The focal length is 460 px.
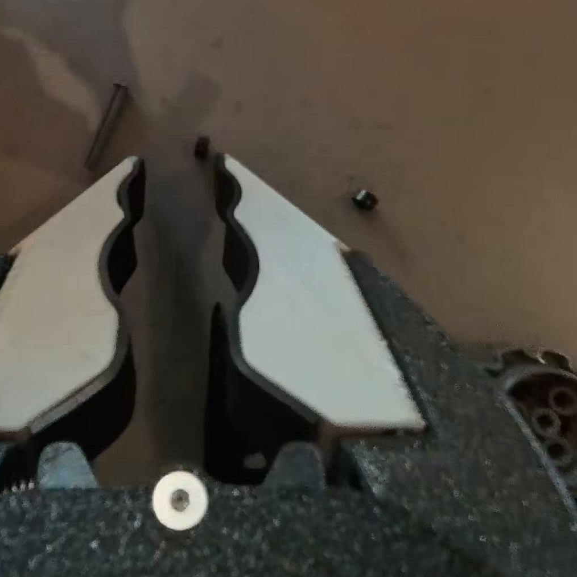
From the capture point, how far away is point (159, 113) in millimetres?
149

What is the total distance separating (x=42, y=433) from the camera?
0.06 meters

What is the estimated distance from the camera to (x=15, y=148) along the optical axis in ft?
0.47

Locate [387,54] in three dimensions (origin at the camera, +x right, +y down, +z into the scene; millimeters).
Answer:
(33, -82, 159)

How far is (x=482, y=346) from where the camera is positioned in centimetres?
16.6

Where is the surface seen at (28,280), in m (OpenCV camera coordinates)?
(-0.049, -0.001, 0.079)

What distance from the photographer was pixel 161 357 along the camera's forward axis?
15.3 cm

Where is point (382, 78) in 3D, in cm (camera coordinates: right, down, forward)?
(3.1, -7.3, 15.9)

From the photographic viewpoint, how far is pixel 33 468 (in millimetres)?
63

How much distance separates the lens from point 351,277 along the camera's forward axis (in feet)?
0.31

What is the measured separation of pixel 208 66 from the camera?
0.494ft

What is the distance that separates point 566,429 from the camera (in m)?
0.16
